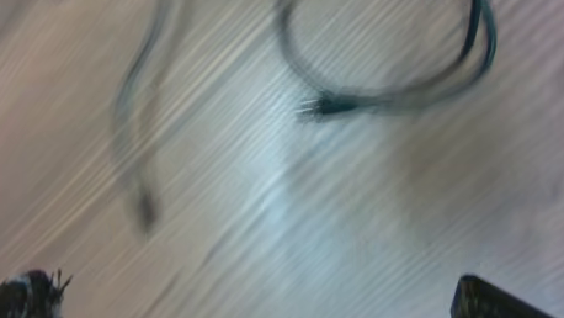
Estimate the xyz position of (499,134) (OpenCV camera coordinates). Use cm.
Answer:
(13.5, -1.5, 25.6)

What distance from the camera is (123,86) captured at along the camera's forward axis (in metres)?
0.303

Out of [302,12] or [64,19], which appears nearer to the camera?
[302,12]

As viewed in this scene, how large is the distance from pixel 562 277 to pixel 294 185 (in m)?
0.174

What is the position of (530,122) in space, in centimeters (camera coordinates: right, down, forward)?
(15.2, -2.2, 25.2)

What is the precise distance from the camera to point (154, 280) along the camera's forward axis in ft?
1.017

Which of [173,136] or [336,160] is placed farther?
[173,136]

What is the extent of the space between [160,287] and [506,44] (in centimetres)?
29.5

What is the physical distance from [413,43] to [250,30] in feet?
0.361

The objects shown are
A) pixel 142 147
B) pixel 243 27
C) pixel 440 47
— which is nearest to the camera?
pixel 440 47

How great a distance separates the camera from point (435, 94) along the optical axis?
26.1 cm

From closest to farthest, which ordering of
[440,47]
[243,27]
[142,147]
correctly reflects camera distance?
[440,47] < [243,27] < [142,147]

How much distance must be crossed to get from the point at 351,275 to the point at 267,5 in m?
0.196

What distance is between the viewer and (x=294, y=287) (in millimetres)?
289

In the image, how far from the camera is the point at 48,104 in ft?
1.040

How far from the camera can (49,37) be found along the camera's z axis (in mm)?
312

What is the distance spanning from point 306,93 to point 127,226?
0.570 feet

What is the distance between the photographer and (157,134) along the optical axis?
300mm

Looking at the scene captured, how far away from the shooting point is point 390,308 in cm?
27.7

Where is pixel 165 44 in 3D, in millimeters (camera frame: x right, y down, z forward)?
(-88, -86, 294)

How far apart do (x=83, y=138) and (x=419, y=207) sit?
25.9cm

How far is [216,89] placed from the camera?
11.37 inches

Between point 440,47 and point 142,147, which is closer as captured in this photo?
point 440,47
